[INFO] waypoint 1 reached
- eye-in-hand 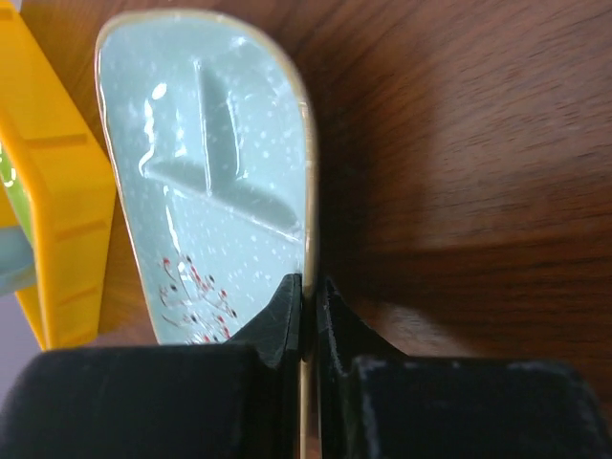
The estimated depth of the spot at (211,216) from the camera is 18.0 cm.
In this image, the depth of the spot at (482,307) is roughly 11.7 cm.
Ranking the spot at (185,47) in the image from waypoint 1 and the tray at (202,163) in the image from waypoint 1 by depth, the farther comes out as the tray at (202,163) in the image from waypoint 1.
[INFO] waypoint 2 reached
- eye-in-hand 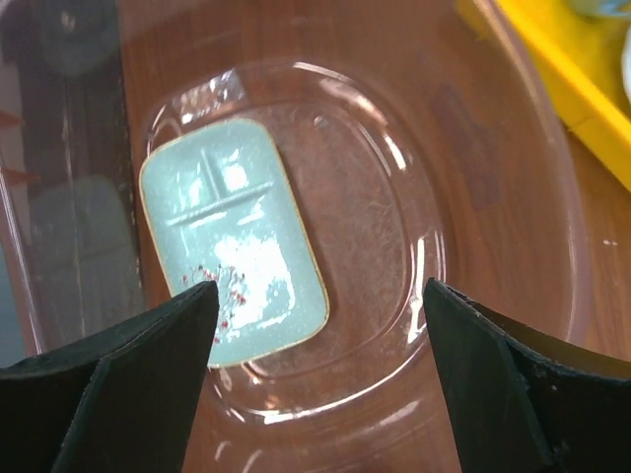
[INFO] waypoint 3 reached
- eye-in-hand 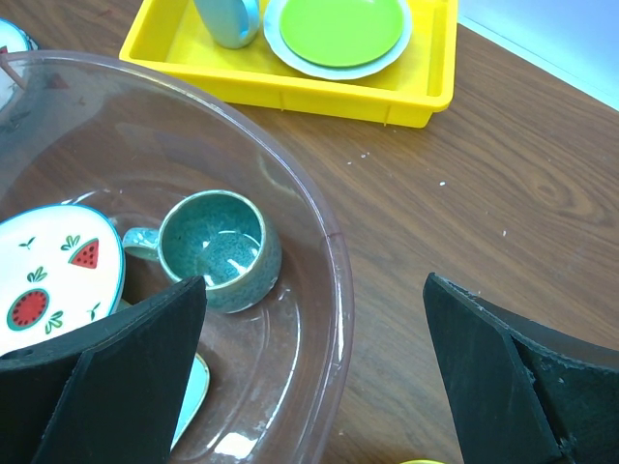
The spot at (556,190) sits 42.7 cm from the camera.
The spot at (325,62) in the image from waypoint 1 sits 12.9 cm from the camera.
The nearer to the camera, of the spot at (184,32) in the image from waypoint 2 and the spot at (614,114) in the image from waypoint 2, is the spot at (614,114) in the image from waypoint 2.
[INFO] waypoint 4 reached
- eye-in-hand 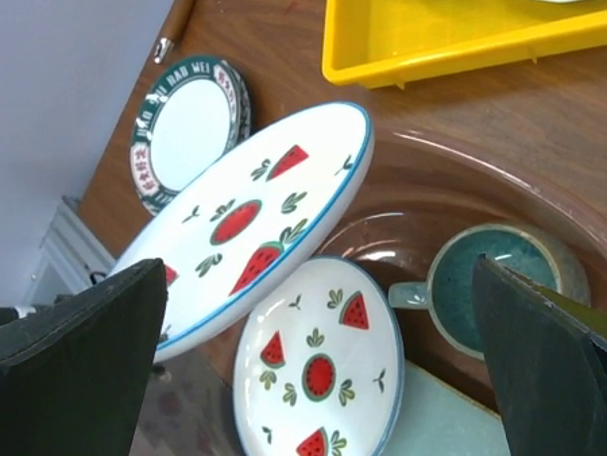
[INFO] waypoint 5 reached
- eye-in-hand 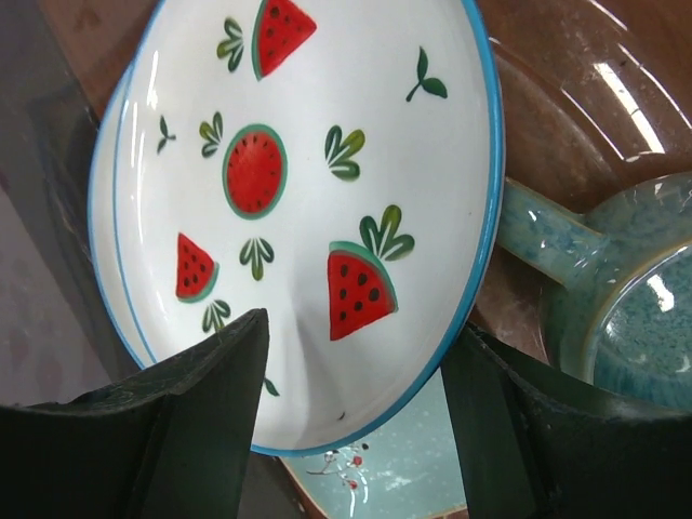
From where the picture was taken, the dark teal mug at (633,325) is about 11.9 cm away.
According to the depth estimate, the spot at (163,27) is 19.8 cm from the camera.
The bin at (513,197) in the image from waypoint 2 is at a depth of 36.9 cm.
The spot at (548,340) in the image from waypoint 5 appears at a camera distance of 14.9 cm.
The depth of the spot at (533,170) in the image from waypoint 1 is 9.6 cm.
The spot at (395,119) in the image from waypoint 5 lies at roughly 13.8 cm from the camera.
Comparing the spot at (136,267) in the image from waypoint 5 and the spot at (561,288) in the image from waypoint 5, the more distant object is the spot at (136,267) in the image from waypoint 5.
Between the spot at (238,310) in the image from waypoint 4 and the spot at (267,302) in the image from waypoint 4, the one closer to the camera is the spot at (238,310) in the image from waypoint 4.
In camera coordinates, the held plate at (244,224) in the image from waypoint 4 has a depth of 29.1 cm.
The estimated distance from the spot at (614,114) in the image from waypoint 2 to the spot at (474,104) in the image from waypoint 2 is 11.4 cm.
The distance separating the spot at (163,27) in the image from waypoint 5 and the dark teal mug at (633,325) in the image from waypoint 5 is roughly 22.7 cm.
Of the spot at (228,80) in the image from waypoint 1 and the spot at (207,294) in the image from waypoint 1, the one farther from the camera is the spot at (207,294) in the image from waypoint 1.
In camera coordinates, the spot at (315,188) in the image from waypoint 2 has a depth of 38.3 cm.
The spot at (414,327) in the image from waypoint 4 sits 47.8 cm from the camera.
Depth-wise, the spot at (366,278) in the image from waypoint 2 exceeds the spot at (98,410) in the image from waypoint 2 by 30.0 cm.
